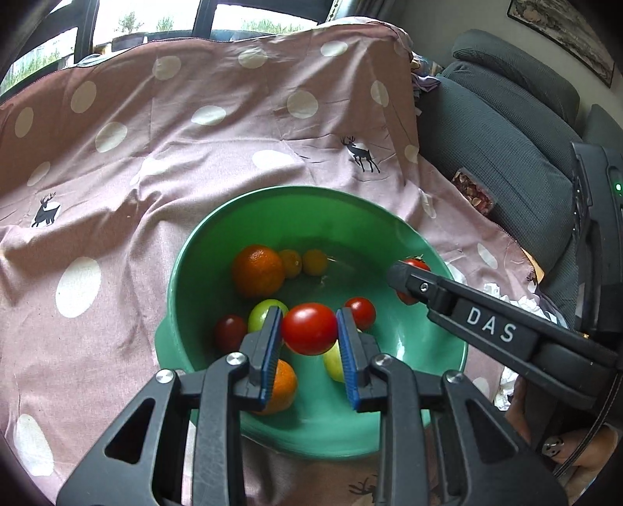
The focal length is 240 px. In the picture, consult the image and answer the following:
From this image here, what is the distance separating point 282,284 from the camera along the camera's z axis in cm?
19.9

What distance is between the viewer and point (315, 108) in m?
0.437

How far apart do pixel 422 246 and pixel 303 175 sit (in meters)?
0.217

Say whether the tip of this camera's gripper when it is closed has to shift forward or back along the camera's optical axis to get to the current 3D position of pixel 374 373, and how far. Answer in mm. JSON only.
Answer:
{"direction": "back", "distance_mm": 57}

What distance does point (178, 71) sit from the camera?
0.327 meters

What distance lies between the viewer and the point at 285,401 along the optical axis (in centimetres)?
12.9

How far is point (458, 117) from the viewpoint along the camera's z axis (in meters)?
0.508

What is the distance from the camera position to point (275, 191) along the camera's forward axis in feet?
0.627

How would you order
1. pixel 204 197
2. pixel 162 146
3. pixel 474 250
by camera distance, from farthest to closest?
pixel 474 250, pixel 162 146, pixel 204 197

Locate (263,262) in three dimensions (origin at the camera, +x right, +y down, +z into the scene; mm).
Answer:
(-38, 6, 181)

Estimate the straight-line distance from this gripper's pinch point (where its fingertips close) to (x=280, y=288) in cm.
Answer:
8.8

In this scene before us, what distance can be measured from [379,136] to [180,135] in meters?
0.402

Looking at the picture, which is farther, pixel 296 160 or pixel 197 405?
pixel 296 160

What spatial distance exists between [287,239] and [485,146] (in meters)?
0.609

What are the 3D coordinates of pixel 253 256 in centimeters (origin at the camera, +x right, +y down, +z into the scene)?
(-4.5, 0.1, 18.1)

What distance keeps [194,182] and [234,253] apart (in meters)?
0.158

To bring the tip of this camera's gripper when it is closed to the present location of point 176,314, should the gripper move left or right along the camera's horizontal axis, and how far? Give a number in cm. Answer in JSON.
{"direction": "left", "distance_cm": 6.8}

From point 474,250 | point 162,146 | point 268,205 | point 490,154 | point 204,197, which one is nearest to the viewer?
point 268,205

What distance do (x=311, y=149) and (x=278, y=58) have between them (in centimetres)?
26.1

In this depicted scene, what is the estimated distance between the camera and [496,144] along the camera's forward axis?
17.73 inches

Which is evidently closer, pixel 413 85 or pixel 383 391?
pixel 383 391

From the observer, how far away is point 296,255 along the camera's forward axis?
21.9cm

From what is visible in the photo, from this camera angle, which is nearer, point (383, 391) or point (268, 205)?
point (383, 391)

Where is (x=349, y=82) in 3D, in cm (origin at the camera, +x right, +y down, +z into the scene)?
(8.0, -37.9, 42.1)

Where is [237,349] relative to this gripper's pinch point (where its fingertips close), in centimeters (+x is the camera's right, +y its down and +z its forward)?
(-5.3, 3.3, 2.5)

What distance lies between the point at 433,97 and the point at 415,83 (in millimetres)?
74

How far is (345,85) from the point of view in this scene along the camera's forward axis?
42.4 centimetres
